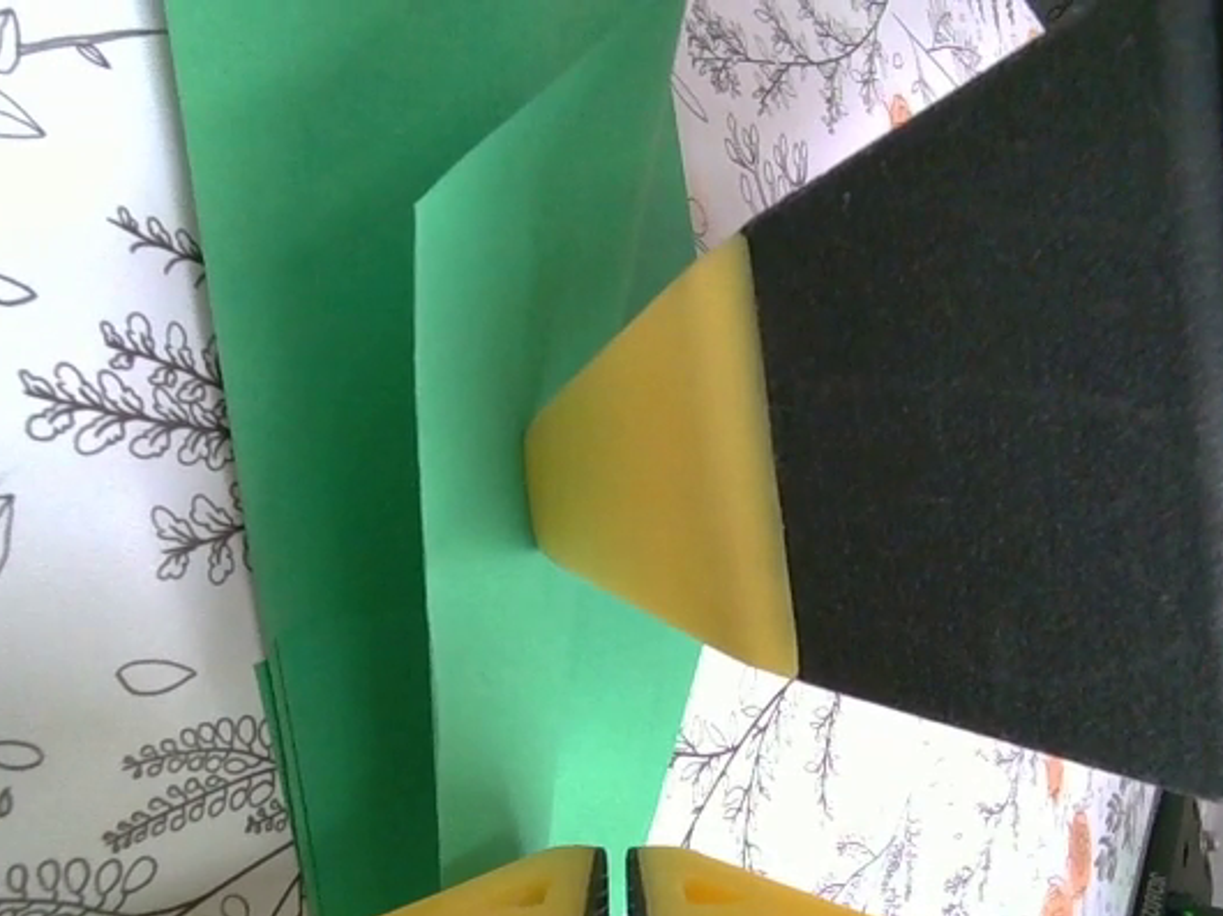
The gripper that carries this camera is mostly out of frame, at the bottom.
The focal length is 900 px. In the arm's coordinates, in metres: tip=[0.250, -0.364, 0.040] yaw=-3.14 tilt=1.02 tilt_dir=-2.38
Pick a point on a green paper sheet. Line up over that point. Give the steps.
Green paper sheet: pixel (328, 109)
Where the gripper would land: (499, 866)
Gap right in the picture ≈ -0.026 m
Gap up in the picture ≈ 0.085 m
Picture right, in the arm's axes = (cos(yaw), sin(yaw)) = (cos(-3.14), sin(-3.14)) = (-1.000, -0.002)
Picture up, in the arm's axes = (-sin(yaw), cos(yaw)) = (0.002, -1.000)
Move = gap right × picture right + gap up × picture up = -0.026 × (-1.000, -0.002) + 0.085 × (0.002, -1.000) = (0.026, -0.085) m
New position = tip + move = (0.250, -0.364) + (0.026, -0.085) = (0.276, -0.449) m
Length of the move = √(0.026² + (-0.085)²) = 0.089 m
Lined up already (within 0.02 m)? 0.089 ≥ 0.02, so no
